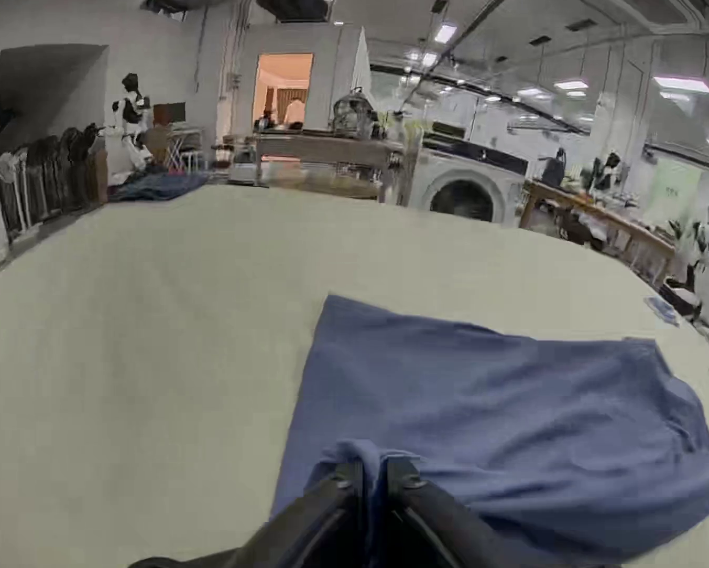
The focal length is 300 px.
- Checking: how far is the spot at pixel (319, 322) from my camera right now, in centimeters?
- I'd say 35.4 centimeters.
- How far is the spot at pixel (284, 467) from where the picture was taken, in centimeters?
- 19.8 centimeters, roughly.
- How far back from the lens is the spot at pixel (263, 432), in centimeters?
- Around 22.4 centimeters.
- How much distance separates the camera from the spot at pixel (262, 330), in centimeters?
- About 33.4 centimeters.
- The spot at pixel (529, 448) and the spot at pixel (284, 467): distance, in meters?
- Straight line: 0.229 meters.
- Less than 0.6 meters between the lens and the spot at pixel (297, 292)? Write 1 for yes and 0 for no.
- 1
